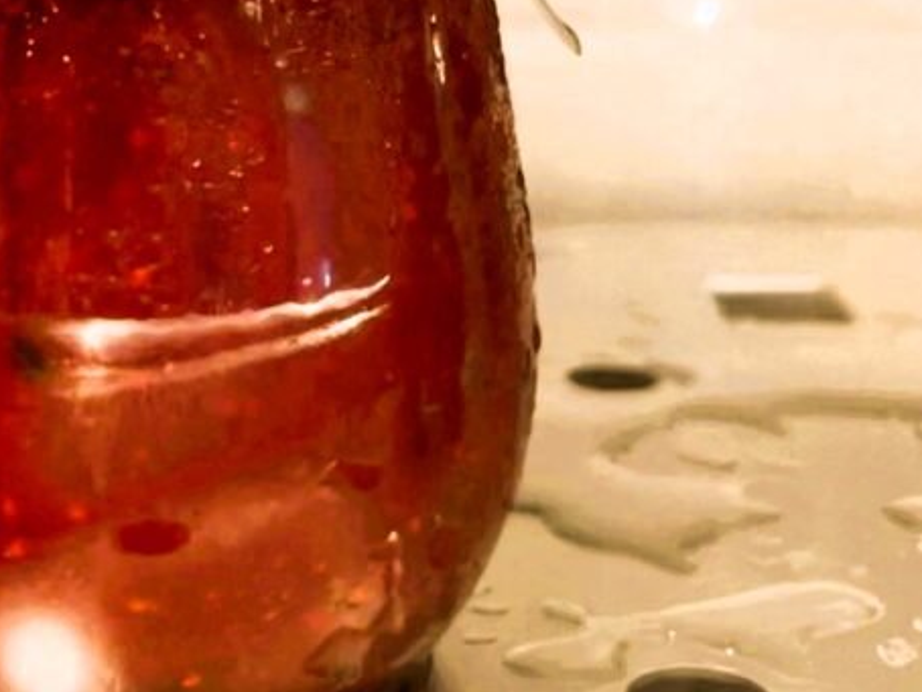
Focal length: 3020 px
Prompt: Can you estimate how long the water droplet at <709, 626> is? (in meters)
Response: Approx. 0.030 m.

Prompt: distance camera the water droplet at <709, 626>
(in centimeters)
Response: Approx. 24.1 cm.

